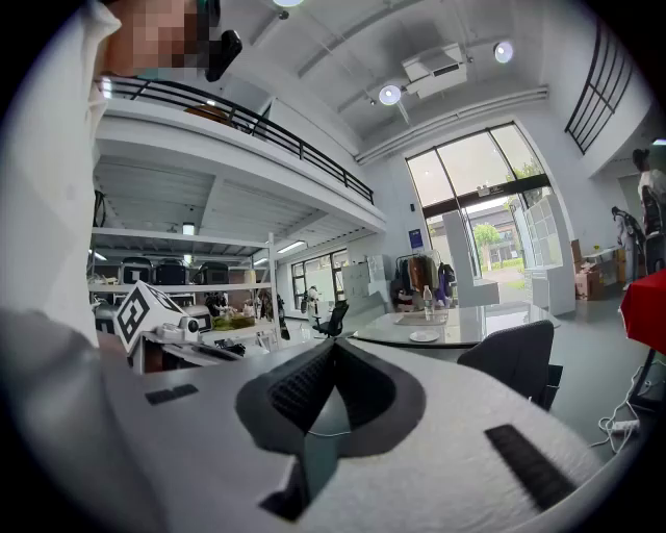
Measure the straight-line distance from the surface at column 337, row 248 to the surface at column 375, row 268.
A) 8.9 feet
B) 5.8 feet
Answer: B
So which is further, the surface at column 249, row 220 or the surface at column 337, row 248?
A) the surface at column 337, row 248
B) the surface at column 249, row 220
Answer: A
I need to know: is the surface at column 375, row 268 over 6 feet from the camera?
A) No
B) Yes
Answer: B
